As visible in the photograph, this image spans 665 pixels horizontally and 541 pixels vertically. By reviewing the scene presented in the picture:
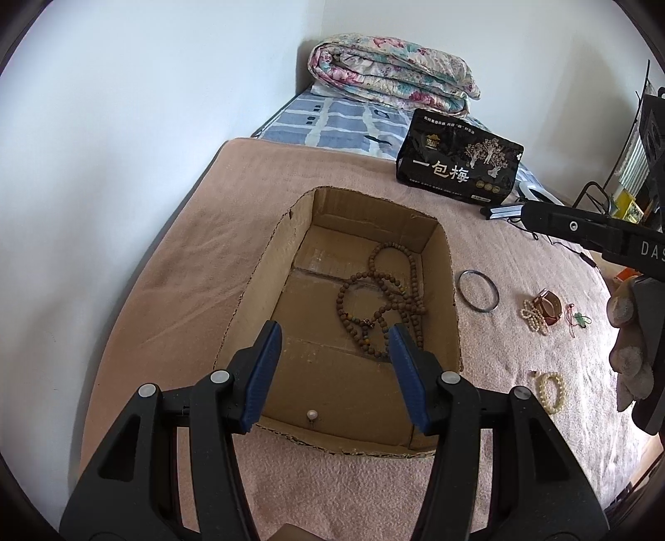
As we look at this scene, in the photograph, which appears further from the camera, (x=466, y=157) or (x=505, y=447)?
(x=466, y=157)

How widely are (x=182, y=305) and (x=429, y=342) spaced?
0.845 ft

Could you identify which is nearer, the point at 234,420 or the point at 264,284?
the point at 234,420

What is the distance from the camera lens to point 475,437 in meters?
0.048

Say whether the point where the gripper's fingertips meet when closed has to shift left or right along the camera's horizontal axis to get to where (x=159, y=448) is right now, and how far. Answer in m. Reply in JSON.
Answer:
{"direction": "left", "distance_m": 0.050}

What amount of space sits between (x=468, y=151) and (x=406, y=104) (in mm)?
734

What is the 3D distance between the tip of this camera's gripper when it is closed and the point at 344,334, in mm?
117

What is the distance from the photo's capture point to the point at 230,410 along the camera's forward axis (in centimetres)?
6.3

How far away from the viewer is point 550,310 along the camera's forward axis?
287mm

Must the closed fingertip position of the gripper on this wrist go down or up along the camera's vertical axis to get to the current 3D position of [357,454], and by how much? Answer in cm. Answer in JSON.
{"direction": "down", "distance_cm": 8.3}

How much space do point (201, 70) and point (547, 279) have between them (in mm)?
695

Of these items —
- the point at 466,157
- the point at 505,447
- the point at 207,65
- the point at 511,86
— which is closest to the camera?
the point at 505,447

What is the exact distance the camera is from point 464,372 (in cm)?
23.1

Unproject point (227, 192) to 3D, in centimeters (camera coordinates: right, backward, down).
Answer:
(-16.8, -37.1, -11.0)

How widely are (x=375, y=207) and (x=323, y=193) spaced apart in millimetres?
65

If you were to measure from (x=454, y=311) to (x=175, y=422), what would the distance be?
8.58 inches

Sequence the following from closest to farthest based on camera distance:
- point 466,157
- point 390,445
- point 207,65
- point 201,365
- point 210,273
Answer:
point 390,445 → point 201,365 → point 210,273 → point 207,65 → point 466,157

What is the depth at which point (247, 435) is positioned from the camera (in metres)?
0.171

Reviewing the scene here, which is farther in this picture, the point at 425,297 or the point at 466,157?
the point at 466,157

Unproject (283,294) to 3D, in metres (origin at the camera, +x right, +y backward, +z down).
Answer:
(-0.052, -0.264, 0.034)

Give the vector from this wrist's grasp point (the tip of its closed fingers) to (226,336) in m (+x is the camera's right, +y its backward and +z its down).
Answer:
(-0.076, -0.036, 0.018)

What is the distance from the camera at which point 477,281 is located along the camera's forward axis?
1.050ft

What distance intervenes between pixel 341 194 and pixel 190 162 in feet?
0.860

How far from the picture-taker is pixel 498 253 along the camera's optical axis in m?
0.368

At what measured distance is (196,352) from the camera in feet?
0.684

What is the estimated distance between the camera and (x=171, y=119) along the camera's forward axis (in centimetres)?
26.6

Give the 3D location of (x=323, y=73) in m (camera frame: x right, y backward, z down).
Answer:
(-0.039, -0.812, -0.745)
